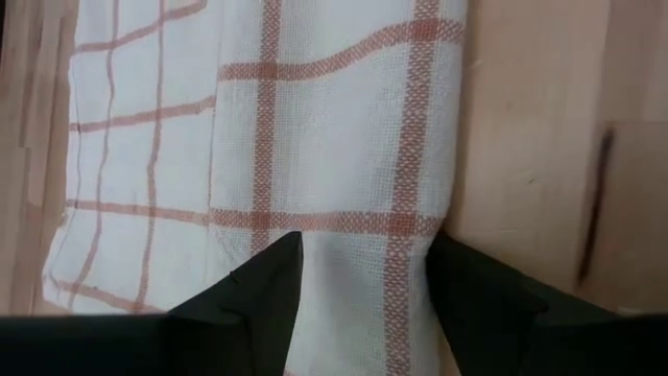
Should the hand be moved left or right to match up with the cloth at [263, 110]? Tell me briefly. left
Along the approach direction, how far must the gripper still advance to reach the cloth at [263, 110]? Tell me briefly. Approximately 0.030 metres.
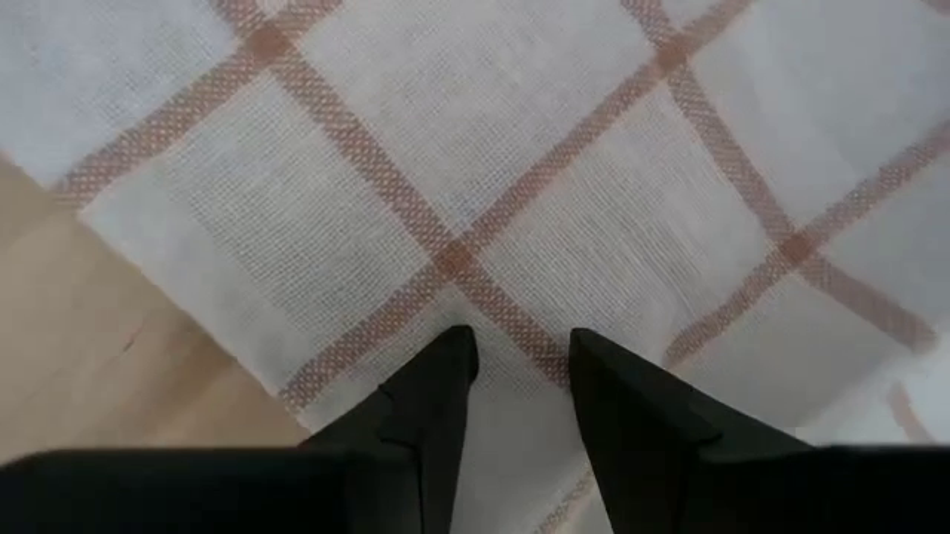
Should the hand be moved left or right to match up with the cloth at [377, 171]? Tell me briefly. left
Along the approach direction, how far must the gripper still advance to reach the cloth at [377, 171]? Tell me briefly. Approximately 0.008 metres.
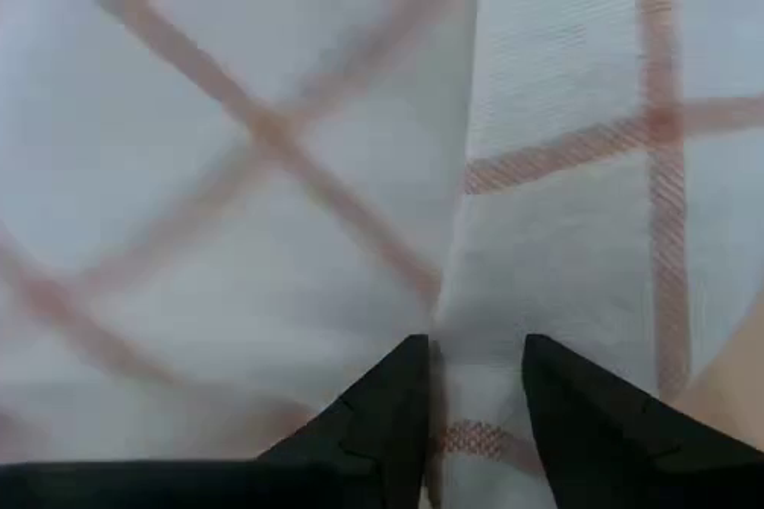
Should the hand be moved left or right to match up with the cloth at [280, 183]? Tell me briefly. left
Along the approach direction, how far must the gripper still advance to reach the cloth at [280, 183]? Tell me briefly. Approximately 0.008 metres.
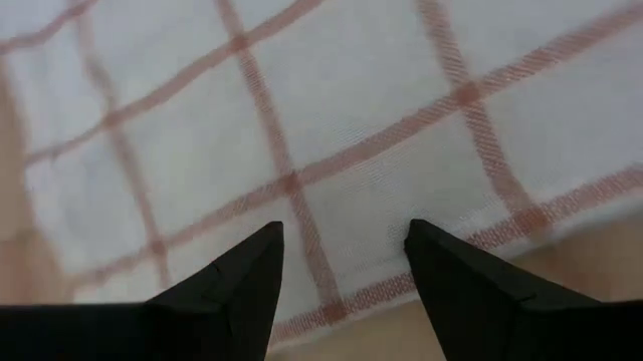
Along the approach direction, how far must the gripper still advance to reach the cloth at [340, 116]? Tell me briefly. Approximately 0.023 metres.
